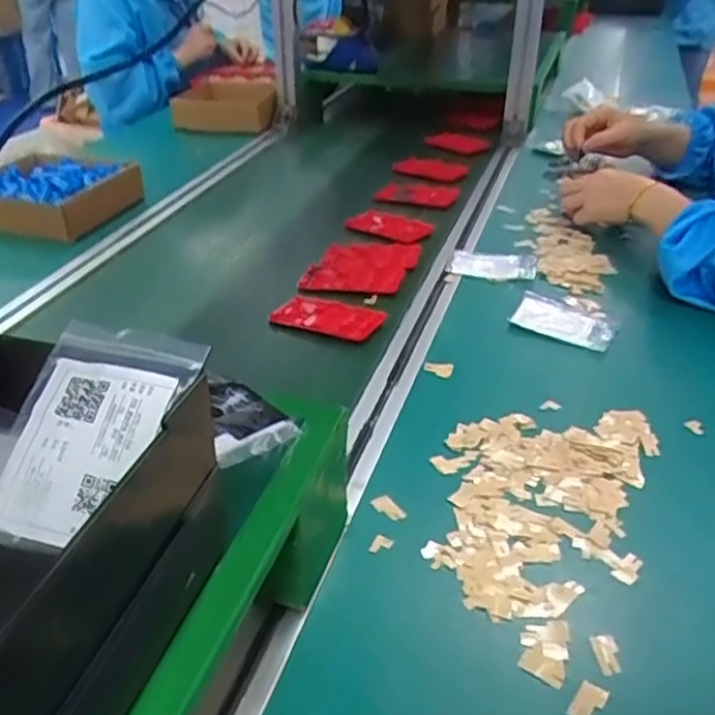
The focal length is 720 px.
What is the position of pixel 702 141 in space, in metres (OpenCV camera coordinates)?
(0.502, -0.314, 1.086)

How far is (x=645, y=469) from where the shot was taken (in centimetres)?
58.7

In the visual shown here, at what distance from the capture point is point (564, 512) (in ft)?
1.767

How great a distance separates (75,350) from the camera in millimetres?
320

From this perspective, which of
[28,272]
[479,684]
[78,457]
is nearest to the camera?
[78,457]

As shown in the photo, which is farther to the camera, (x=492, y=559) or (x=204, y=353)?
(x=492, y=559)

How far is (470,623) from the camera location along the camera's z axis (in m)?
0.458

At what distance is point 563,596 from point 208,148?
1.215 m

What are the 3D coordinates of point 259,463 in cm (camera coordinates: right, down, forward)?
(-5.9, 6.4, 42.6)

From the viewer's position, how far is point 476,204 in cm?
110.9

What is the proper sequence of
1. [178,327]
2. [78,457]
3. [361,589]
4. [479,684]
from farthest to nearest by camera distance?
[178,327], [361,589], [479,684], [78,457]

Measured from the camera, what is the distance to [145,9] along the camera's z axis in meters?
1.742

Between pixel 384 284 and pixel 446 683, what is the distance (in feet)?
1.673

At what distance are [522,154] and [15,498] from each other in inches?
44.91

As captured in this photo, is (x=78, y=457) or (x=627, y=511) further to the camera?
(x=627, y=511)

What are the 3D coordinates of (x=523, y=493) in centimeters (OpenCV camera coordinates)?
(12.9, 10.6, 55.8)

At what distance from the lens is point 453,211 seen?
1.048m

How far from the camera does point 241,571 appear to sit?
0.374 metres

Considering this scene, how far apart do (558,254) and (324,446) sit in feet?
1.822

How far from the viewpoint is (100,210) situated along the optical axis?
1008 millimetres

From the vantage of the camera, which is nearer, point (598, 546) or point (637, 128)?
point (598, 546)

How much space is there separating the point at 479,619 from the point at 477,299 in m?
0.446

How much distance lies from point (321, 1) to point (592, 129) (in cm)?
164.0
